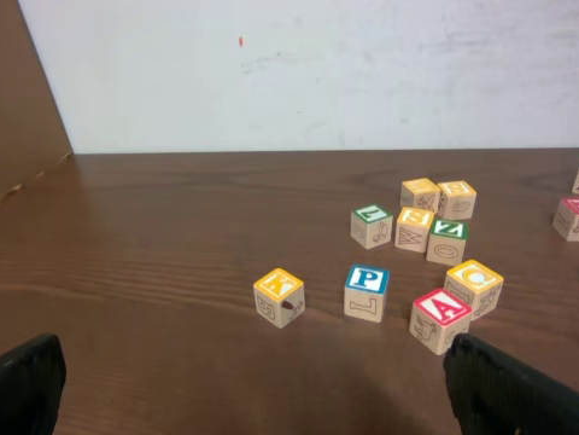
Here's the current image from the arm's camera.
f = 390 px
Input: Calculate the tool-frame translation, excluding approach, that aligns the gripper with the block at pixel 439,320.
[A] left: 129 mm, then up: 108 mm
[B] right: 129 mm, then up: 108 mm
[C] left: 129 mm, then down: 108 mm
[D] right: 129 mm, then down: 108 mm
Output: [D] right: 129 mm, then down: 108 mm
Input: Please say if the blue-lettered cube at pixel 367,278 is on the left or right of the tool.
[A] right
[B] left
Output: [A] right
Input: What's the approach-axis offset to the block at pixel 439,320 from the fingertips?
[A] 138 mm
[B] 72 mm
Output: [A] 138 mm
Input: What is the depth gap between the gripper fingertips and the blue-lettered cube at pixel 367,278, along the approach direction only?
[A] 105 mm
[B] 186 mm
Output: [B] 186 mm
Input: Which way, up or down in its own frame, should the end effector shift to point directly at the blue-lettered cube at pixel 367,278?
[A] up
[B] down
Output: [B] down
